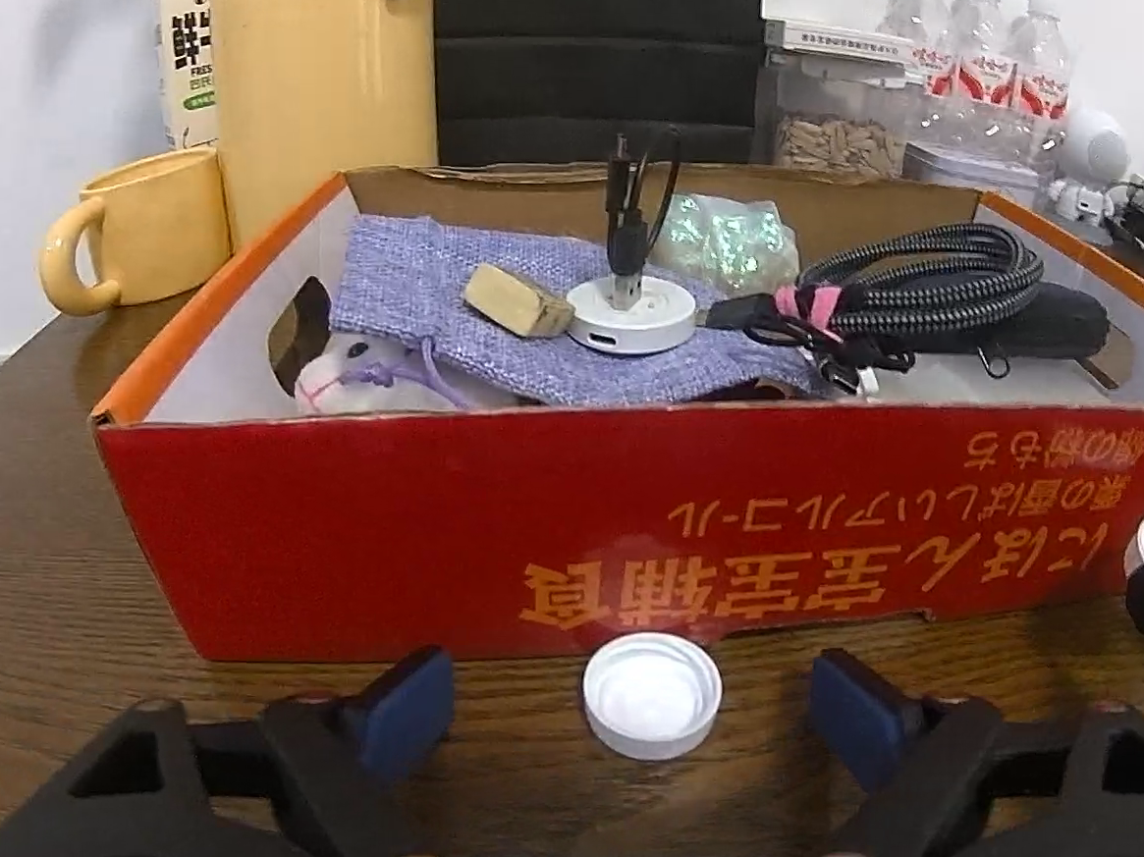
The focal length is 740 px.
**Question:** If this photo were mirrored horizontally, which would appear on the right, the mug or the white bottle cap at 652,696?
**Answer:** The mug.

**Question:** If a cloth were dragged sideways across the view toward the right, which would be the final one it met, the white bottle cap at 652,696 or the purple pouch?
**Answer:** The white bottle cap.

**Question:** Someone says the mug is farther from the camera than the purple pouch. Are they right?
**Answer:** Yes.

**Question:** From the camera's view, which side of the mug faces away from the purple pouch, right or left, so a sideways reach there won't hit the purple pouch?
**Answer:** Left.

